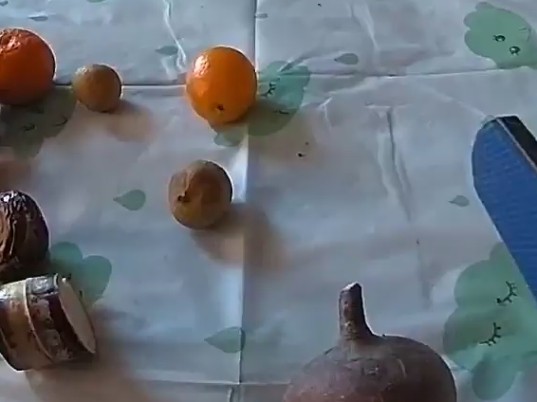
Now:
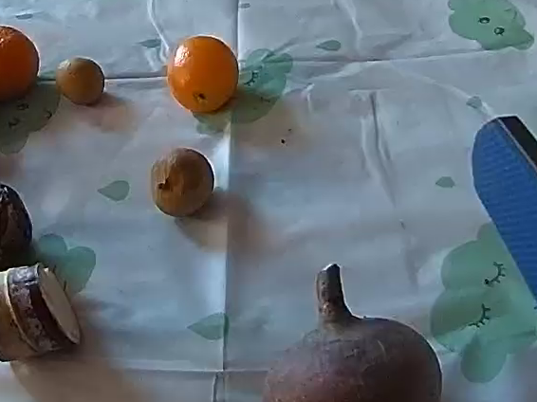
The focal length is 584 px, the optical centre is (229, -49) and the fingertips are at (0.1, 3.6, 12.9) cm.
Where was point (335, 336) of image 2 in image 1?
[356, 354]
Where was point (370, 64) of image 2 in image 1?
[387, 80]
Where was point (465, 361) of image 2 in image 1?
[476, 379]
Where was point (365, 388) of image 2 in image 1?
out of view
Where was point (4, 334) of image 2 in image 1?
[21, 343]
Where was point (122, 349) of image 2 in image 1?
[138, 360]
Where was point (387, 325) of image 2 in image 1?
[406, 344]
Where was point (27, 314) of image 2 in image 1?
[45, 325]
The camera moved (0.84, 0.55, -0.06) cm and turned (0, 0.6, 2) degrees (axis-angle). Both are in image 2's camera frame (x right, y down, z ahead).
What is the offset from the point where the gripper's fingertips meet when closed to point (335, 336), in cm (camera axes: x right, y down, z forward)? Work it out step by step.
In image 1: (356, 354)
Lens distortion: too large to triangulate
Depth ≈ 12.8 cm
Right of the camera ≈ 2.8 cm
Down from the camera ≈ 10.2 cm
Offset = (right, down, depth) − fingertips = (2.8, 10.2, 12.8) − (0.1, 3.6, 12.9) = (2.7, 6.6, -0.1) cm
Between the fingers? no
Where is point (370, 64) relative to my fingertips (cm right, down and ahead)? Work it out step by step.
In image 1: (387, 80)
Lens distortion: too large to triangulate
Depth ≈ 30.0 cm
Right of the camera ≈ 7.5 cm
Down from the camera ≈ 6.0 cm
Offset = (right, down, depth) − fingertips = (7.5, 6.0, 30.0) − (0.1, 3.6, 12.9) = (7.4, 2.4, 17.1) cm
Between the fingers? no
